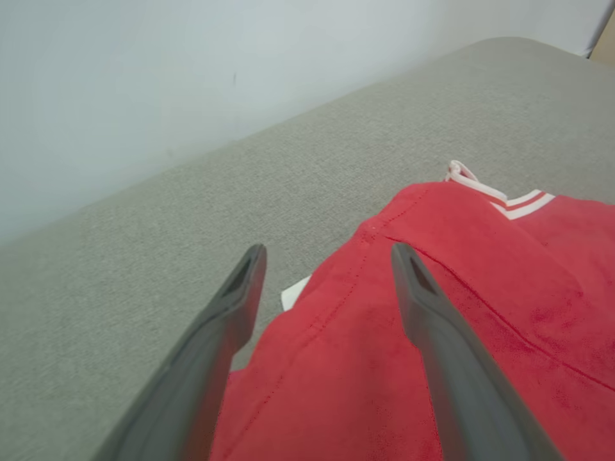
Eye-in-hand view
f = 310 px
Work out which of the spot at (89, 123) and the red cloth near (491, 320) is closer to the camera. The red cloth near (491, 320).
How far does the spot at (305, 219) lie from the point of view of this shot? 24 cm.
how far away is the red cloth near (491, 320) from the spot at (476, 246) 4 cm.
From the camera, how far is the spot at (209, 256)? 23 cm.
